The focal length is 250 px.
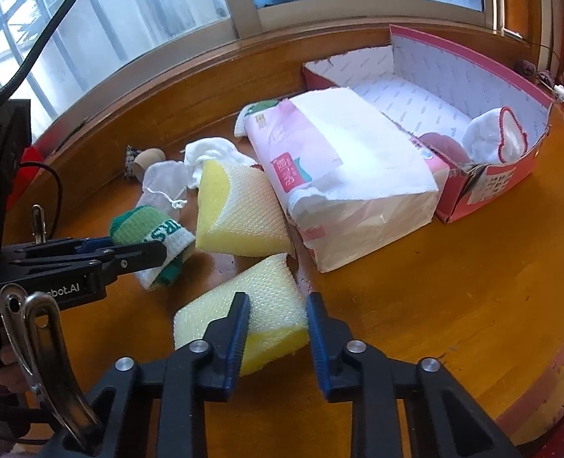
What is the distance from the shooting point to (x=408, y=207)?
0.12 m

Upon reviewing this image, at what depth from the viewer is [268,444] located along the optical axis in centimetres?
10.3

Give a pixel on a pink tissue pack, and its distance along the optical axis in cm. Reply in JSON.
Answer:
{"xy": [340, 167], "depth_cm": 10.9}

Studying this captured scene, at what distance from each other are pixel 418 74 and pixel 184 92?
0.33m

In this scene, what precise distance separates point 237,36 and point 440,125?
1.106 feet

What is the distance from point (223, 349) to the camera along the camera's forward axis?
2.99 inches

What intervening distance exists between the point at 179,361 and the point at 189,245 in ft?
0.39

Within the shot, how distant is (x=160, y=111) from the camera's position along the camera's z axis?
0.28 metres

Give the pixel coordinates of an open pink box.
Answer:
(494,191)

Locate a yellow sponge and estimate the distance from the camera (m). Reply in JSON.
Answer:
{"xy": [269, 309], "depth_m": 0.120}

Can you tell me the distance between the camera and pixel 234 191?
152 millimetres

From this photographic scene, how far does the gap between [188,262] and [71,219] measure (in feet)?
0.97

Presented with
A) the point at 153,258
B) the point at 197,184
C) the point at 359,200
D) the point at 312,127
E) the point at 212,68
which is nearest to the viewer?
the point at 359,200

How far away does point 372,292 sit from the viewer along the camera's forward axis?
14.4 centimetres

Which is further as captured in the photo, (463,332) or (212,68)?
(212,68)

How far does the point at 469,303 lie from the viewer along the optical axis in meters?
0.12

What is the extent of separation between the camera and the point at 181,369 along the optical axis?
6.3 cm

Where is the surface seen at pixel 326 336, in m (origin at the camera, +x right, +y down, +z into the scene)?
(0.016, 0.039, 0.083)

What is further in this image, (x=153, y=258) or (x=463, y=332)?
(x=153, y=258)

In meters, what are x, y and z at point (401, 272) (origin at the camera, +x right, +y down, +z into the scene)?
(0.077, 0.028, 0.147)
